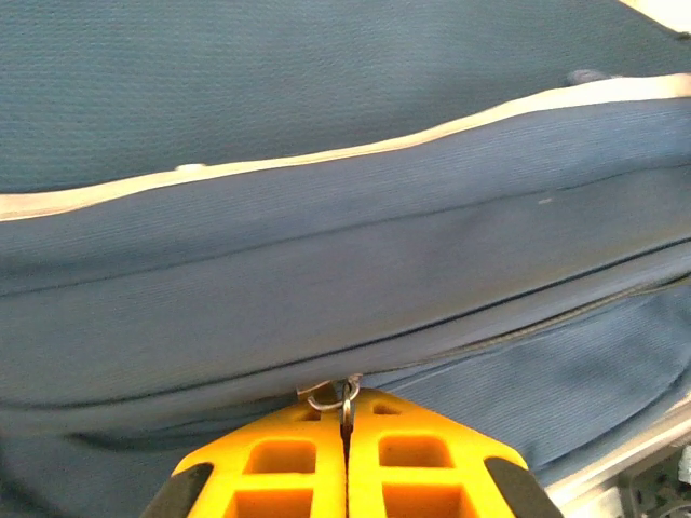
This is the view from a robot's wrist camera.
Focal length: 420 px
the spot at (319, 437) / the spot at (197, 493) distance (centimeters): 2
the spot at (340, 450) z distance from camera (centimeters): 7
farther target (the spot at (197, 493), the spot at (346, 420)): spot at (346, 420)
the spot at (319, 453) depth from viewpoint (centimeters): 7
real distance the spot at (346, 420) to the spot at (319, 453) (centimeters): 1
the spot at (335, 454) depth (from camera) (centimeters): 6
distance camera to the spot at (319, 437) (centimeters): 7
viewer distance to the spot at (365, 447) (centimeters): 7
